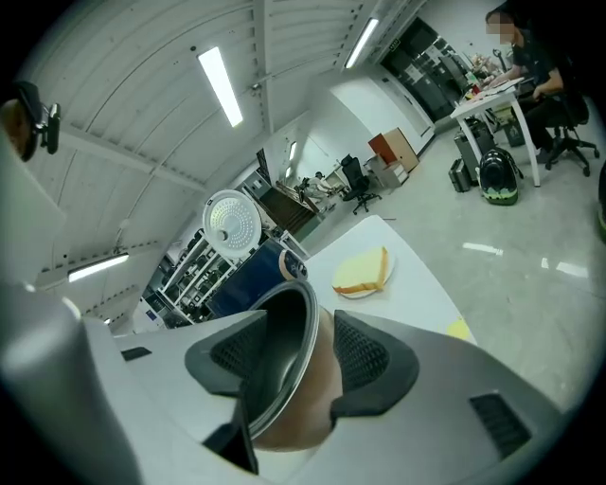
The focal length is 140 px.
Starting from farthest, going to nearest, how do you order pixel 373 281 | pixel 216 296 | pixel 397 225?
pixel 397 225, pixel 216 296, pixel 373 281

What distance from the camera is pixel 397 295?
214 mm

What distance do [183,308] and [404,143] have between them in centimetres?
622.8

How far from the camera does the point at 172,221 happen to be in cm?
280.7

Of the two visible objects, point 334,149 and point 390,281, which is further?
point 334,149

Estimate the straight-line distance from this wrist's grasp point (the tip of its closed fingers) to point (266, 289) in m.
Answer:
0.211

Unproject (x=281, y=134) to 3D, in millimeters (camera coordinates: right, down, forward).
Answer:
(-486, -2751, 3190)

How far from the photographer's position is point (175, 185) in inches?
82.18

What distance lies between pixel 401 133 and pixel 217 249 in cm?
366.3

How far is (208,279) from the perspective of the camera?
2.821 m

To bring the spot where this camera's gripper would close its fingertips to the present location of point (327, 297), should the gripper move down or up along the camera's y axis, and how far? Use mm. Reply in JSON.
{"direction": "down", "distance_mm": 99}

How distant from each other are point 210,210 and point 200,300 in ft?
11.172

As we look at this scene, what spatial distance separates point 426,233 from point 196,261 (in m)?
4.041

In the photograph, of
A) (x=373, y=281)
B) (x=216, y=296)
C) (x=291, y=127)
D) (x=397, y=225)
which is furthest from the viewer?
(x=291, y=127)

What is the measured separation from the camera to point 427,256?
0.947 metres

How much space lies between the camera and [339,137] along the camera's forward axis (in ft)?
9.990

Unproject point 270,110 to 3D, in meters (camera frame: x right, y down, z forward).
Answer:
(-0.565, -2.437, 2.104)

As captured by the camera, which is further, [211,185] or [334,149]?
[334,149]

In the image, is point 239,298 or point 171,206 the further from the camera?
point 171,206

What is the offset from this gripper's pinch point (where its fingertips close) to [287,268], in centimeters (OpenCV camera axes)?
(-2.4, 1.6, 23.0)

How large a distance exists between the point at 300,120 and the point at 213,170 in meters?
2.807

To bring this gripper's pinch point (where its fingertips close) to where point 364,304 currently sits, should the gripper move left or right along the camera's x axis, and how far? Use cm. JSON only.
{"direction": "right", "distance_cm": 13.1}

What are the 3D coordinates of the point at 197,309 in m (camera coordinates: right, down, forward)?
(-2.375, 1.602, 2.680)

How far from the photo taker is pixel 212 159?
2430mm

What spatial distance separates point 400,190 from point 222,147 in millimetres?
3449

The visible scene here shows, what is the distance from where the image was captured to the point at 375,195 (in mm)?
2600

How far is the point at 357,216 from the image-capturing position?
2.722 metres
